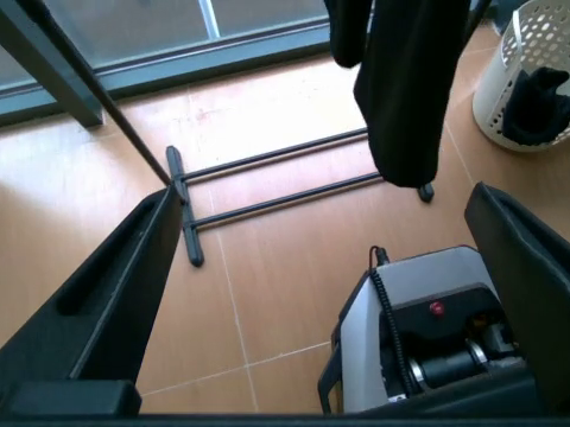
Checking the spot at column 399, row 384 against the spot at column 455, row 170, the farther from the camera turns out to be the spot at column 455, row 170.
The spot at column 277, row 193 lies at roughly 48.4 inches from the camera.
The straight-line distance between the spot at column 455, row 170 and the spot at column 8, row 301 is 56.0 inches.
